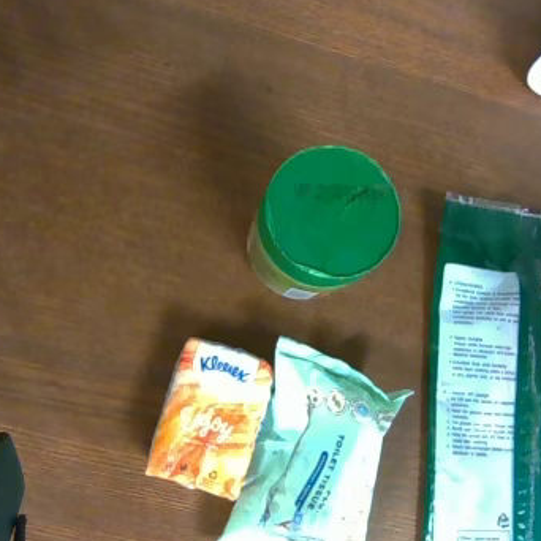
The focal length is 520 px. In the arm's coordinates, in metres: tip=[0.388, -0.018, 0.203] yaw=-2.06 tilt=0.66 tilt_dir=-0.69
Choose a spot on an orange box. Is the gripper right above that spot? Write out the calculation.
Orange box: at (220, 389)
Going straight down, the gripper lands at: (227, 407)
Gap right in the image ≈ -0.003 m
Gap up in the image ≈ 0.008 m
Image right, in the arm's axes = (cos(yaw), sin(yaw)) = (cos(-2.06), sin(-2.06)) = (-0.470, -0.883)
Image up, in the arm's axes = (-sin(yaw), cos(yaw)) = (0.883, -0.470)
Move = gap right · image right + gap up · image up = -0.003 · (-0.470, -0.883) + 0.008 · (0.883, -0.470) = (0.008, -0.001) m
Target = tip + move = (0.388, -0.018) + (0.008, -0.001) = (0.396, -0.019) m
Distance to move = √(0.008² + (-0.001)²) = 0.008 m
Lined up (within 0.02 m)? 0.008 < 0.02, so yes
